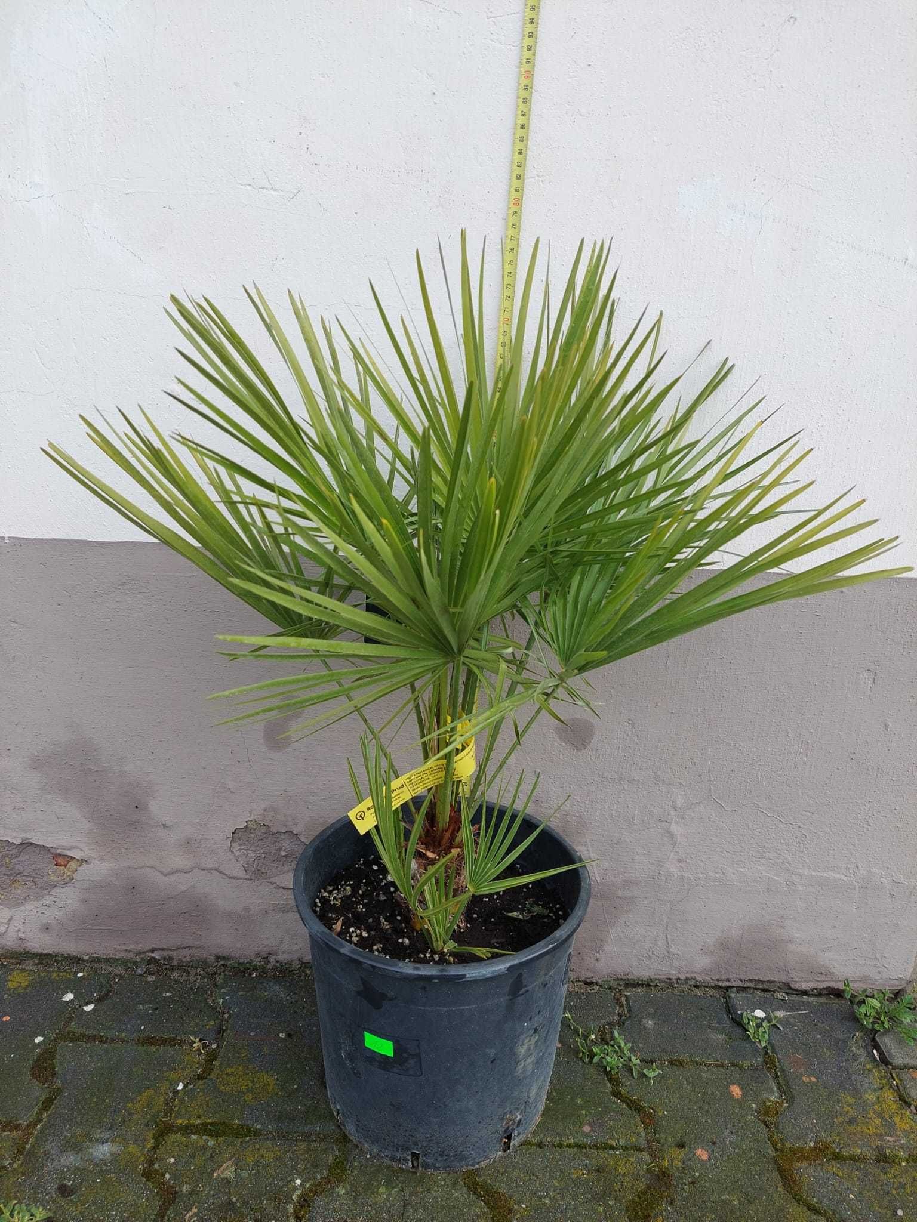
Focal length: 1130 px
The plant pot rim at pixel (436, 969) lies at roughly 3.8 ft from the camera.
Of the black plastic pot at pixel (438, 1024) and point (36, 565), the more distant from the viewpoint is point (36, 565).
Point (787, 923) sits 5.2 ft from the camera.
